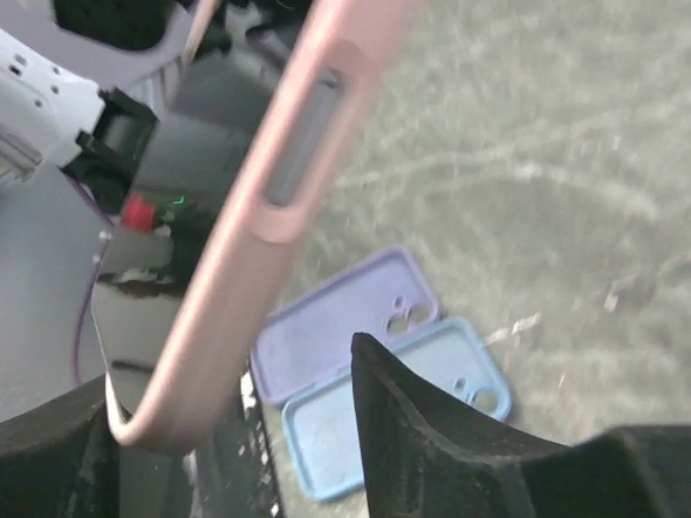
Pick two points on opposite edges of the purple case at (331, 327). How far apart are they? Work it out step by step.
Physical size ≈ 15.7 cm
Edges: (252, 372), (422, 277)
Apparent size = sqrt((422 - 252)^2 + (372 - 277)^2) = 195 px
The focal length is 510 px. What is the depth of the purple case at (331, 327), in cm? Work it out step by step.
Depth = focal length * physical size / apparent size = 510 * 15.7 / 195 = 41.1 cm
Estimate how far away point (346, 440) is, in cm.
35.8
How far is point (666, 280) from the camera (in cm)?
31.5
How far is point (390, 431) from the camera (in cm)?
9.2
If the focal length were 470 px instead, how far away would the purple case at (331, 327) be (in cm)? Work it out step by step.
Depth = focal length * physical size / apparent size = 470 * 15.7 / 195 = 37.8 cm
